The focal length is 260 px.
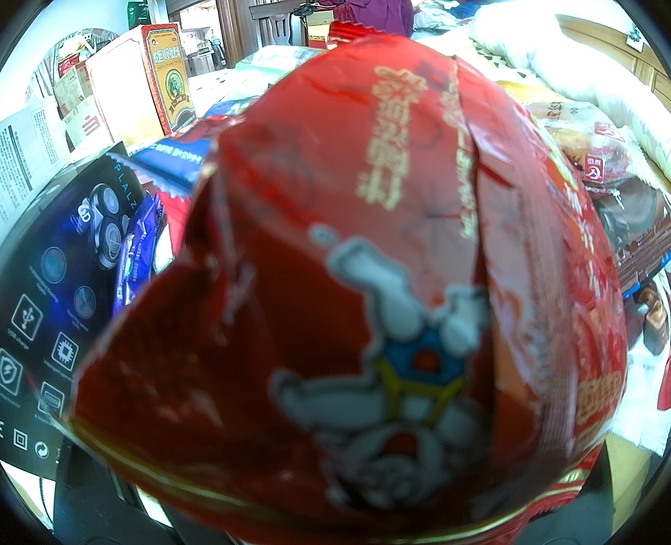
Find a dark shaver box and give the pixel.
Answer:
(63, 273)

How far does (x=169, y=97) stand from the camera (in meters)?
0.170

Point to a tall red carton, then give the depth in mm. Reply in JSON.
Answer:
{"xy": [167, 75], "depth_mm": 155}

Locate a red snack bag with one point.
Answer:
[377, 273]
